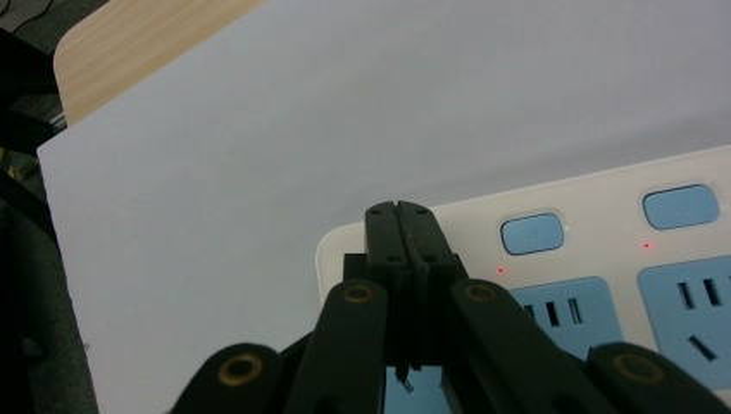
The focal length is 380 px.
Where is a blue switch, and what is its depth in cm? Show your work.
Location: (531, 233)
Endpoints: (501, 240), (562, 228)
Apparent size = sqrt((562 - 501)**2 + (240 - 228)**2) = 62 px
True size ~ 1.9 cm
Distance from the camera = focal length * true size / apparent size = 380 * 1.9 / 62 = 11.6 cm
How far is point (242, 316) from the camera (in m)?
0.172
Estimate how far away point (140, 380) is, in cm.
18.0
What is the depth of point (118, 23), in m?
0.256
